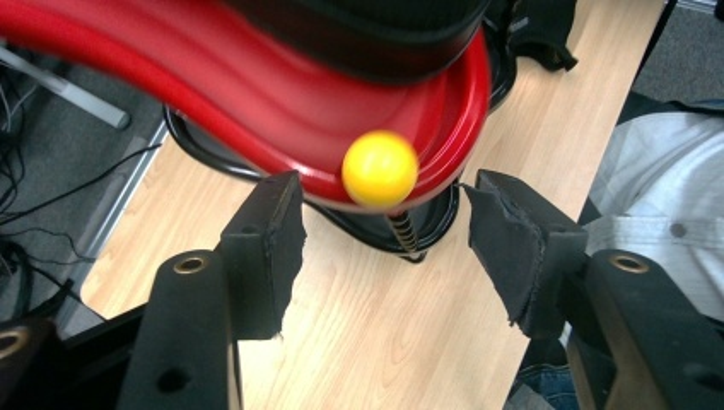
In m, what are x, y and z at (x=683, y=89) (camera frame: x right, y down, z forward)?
(0.948, -0.336, 1.074)

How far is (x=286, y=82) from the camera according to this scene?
172mm

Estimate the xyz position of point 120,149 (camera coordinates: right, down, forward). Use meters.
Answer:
(-0.943, -0.216, 1.443)

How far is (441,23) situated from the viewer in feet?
0.479

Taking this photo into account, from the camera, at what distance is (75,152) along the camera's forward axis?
1.477 m

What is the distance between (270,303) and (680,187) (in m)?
0.544

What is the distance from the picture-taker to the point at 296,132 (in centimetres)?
17.0

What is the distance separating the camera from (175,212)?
566 mm

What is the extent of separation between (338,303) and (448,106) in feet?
1.183

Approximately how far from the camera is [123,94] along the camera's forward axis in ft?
4.899

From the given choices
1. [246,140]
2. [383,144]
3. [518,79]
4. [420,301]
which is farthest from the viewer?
[518,79]

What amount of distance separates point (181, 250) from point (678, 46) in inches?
56.90

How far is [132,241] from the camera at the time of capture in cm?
56.9

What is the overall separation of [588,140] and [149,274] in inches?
25.23

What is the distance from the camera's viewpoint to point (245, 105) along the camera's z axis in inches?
6.70

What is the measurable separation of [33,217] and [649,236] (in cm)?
191.9

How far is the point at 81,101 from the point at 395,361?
165.6 centimetres

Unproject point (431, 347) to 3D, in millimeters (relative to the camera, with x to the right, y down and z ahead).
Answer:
(87, 176, 452)

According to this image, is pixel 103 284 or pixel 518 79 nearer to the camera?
pixel 518 79

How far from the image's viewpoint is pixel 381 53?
15.4 centimetres

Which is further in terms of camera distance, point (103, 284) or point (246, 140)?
point (103, 284)

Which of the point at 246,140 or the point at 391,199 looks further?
the point at 246,140

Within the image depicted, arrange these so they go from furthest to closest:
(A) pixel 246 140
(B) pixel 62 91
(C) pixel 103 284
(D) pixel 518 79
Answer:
1. (B) pixel 62 91
2. (C) pixel 103 284
3. (D) pixel 518 79
4. (A) pixel 246 140
